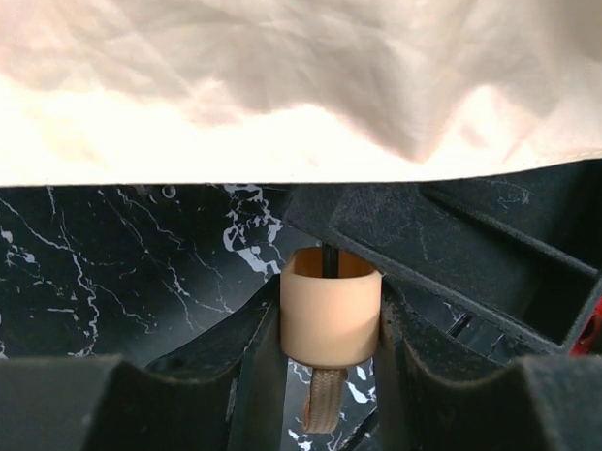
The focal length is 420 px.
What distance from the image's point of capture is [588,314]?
0.100m

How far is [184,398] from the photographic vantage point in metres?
0.046

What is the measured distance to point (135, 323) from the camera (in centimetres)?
34.0

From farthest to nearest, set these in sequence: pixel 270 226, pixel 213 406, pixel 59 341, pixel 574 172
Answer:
1. pixel 270 226
2. pixel 59 341
3. pixel 574 172
4. pixel 213 406

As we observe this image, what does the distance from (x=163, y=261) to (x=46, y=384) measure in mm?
332

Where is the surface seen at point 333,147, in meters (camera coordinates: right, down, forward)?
(0.006, -0.015, 0.080)

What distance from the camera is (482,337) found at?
428 millimetres

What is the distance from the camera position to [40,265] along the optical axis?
32.8 cm

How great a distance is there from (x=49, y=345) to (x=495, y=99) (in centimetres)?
35.0

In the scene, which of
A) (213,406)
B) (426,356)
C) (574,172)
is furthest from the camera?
(574,172)

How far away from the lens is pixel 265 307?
0.107 m

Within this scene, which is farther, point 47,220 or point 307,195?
point 47,220

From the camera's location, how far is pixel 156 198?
358mm

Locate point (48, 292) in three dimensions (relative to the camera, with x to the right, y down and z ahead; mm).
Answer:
(-188, 50, 327)

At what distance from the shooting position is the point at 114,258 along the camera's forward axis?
343 mm

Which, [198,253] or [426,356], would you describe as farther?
[198,253]

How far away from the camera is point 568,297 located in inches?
4.03

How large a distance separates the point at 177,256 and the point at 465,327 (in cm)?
29.4

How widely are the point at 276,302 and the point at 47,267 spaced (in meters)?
0.282

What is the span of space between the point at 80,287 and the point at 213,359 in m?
0.300

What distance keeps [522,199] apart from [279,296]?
71mm

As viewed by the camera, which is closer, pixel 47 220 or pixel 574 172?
pixel 574 172

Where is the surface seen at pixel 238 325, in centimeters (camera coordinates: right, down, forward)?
(-1.4, 2.3, 9.5)
